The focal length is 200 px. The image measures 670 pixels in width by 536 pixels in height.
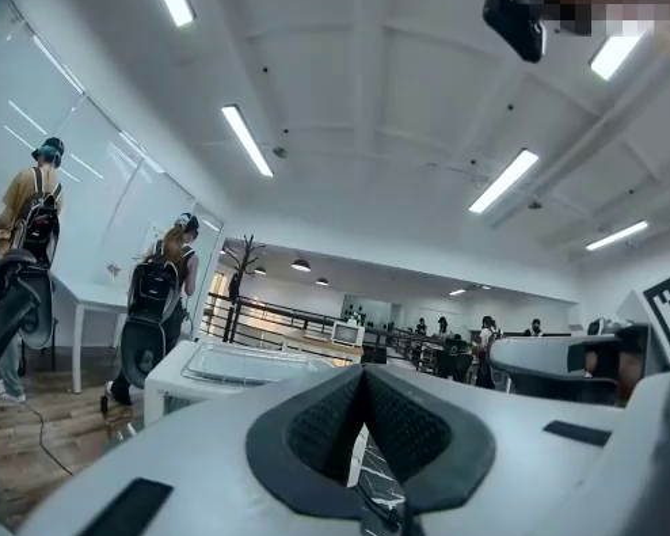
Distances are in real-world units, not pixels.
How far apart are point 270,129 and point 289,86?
779 mm

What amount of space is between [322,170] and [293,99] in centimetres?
132.7

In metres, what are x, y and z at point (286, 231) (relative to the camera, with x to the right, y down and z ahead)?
(-0.911, -0.688, 3.822)

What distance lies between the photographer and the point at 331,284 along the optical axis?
4.88m

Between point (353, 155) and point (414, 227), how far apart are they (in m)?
1.71

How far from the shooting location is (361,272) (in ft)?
16.08

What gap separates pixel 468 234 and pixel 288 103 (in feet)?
12.79

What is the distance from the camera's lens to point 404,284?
477.3 cm

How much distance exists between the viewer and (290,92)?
2.31 meters

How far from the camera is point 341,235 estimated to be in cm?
372.1

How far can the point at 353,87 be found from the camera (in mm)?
2080

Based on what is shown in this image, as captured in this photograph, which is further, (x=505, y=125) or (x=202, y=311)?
(x=202, y=311)

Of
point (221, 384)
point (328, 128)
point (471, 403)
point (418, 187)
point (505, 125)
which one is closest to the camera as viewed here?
point (471, 403)

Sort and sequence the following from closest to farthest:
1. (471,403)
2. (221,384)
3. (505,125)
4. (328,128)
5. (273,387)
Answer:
(471,403) < (273,387) < (221,384) < (505,125) < (328,128)

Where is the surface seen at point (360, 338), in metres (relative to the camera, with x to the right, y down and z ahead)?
(0.321, 0.934, 2.608)

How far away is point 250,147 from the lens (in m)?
2.32

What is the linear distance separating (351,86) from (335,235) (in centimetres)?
236.7

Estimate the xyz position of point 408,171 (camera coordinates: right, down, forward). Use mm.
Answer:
(1213, -1628, 3110)

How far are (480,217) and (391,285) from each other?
2531mm

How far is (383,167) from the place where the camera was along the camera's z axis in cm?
317.7

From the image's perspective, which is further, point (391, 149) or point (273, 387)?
point (391, 149)

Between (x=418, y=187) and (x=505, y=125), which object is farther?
(x=418, y=187)

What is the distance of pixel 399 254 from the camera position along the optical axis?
3.58 meters
